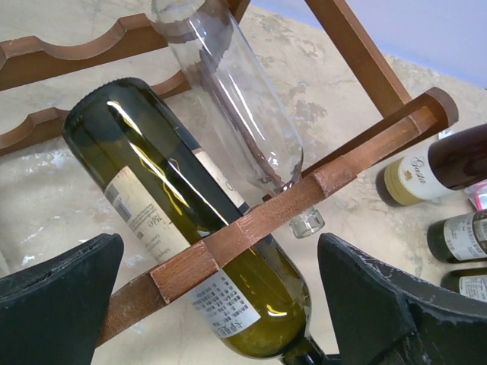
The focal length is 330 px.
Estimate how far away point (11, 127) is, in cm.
36.8
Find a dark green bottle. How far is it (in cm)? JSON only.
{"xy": [170, 201], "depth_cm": 19.6}
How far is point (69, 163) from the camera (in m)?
0.378
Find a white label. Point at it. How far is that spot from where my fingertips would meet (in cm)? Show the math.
Where the fingertips would meet: pixel (218, 241), depth ≈ 14.8 cm
White label: pixel (464, 247), depth ≈ 48.0 cm
Forward = object depth − fingertip depth = 48.0 − 14.8 = 33.2 cm
Right of the fingertips ≈ 34.8 cm
Down from the fingertips ≈ 6.7 cm
Distance = √(forward² + right² + down²) = √(33.2² + 34.8² + 6.7²) = 48.6 cm
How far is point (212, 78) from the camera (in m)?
0.284
